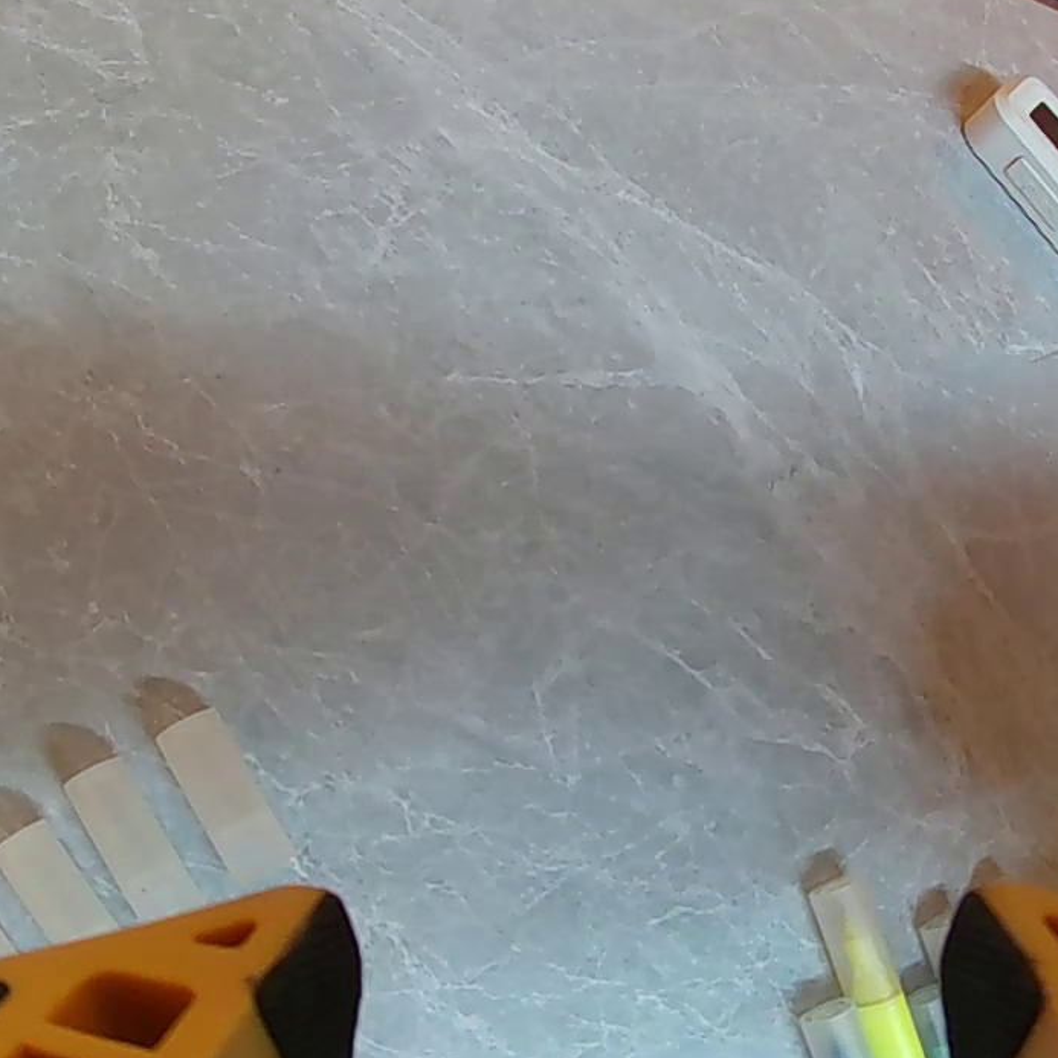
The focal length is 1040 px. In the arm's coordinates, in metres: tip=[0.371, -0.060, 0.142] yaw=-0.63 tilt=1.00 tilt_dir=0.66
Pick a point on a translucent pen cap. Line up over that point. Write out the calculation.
Translucent pen cap: at (845, 913)
Where the gripper would land: (335, 888)
Error right in the picture ≈ 0.130 m
Error up in the picture ≈ -0.008 m
Picture right, in the arm's axes = (cos(yaw), sin(yaw)) = (cos(-0.63), sin(-0.63)) = (0.808, -0.589)
Picture up, in the arm's axes = (-sin(yaw), cos(yaw)) = (0.589, 0.808)
Move = error right * picture right + error up * picture up = 0.130 * (0.808, -0.589) + (-0.008) * (0.589, 0.808) = (0.100, -0.083) m
Goal = tip + move = (0.371, -0.060) + (0.100, -0.083) = (0.471, -0.143) m
Length of the move = sqrt(0.100^2 + (-0.083)^2) = 0.130 m
Already lined up (within 0.02 m)? 0.130 >= 0.02, so no
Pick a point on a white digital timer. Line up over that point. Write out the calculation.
White digital timer: at (1034, 147)
Where the gripper would land: (335, 888)
Error right in the picture ≈ 0.250 m
Error up in the picture ≈ 0.274 m
Picture right, in the arm's axes = (cos(yaw), sin(yaw)) = (cos(-0.63), sin(-0.63)) = (0.808, -0.589)
Picture up, in the arm's axes = (-sin(yaw), cos(yaw)) = (0.589, 0.808)
Move = error right * picture right + error up * picture up = 0.250 * (0.808, -0.589) + 0.274 * (0.589, 0.808) = (0.363, 0.074) m
Goal = tip + move = (0.371, -0.060) + (0.363, 0.074) = (0.734, 0.014) m
Length of the move = sqrt(0.363^2 + 0.074^2) = 0.370 m
Already lined up (within 0.02 m)? 0.370 >= 0.02, so no
